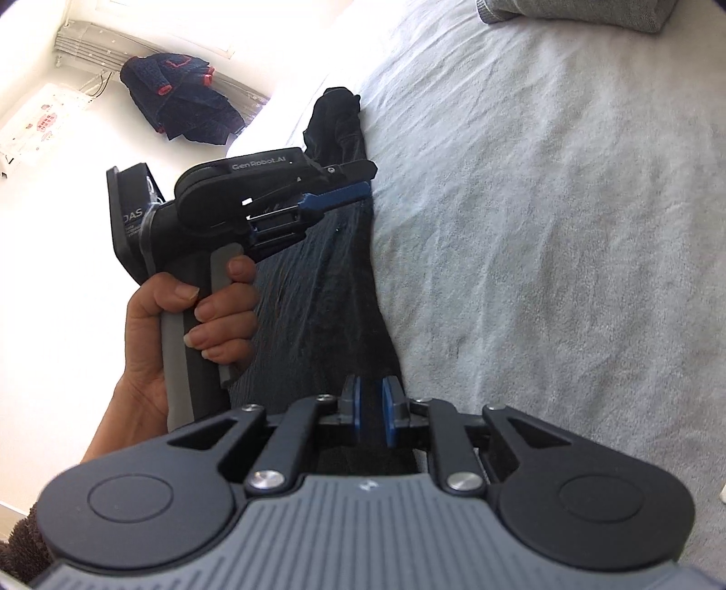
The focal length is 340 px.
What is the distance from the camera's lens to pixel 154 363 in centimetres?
19.0

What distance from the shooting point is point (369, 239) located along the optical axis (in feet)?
0.849

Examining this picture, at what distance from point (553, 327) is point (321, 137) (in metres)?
0.361

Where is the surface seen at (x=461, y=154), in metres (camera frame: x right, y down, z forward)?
(0.064, -0.099, 0.204)

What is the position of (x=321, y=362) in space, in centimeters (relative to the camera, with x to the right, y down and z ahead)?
(-3.3, 4.6, 25.1)

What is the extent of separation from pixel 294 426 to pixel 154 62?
291.0cm

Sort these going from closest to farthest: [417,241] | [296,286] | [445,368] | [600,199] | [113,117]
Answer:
[600,199] → [445,368] → [417,241] → [296,286] → [113,117]

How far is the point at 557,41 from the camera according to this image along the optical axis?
0.515 ft

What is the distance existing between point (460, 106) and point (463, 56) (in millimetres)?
79

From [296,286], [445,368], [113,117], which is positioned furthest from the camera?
[113,117]

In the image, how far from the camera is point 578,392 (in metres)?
0.106

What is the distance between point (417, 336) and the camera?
0.188m

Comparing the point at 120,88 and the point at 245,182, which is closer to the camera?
the point at 245,182

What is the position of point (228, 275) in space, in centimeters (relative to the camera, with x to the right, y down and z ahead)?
(-8.8, -1.7, 20.4)

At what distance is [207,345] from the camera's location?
0.186m

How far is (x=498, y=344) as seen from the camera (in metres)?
0.143

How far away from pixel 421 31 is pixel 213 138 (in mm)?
2372

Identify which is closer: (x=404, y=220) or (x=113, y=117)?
(x=404, y=220)

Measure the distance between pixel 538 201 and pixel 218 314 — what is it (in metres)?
0.190

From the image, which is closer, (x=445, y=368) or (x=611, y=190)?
(x=611, y=190)

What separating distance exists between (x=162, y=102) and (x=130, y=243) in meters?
2.588

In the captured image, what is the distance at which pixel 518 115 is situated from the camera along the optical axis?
0.568ft

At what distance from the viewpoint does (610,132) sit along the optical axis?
0.118 metres
